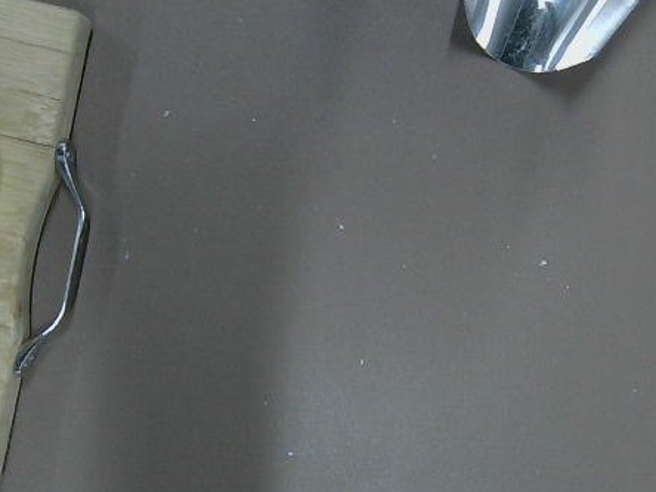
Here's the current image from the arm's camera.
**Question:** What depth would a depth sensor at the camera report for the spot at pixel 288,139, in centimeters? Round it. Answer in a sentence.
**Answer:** It's roughly 34 centimetres from the lens.

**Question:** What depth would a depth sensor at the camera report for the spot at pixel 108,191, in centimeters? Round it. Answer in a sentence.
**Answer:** It's roughly 35 centimetres from the lens.

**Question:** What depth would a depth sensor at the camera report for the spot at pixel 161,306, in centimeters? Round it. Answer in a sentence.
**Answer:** It's roughly 35 centimetres from the lens.

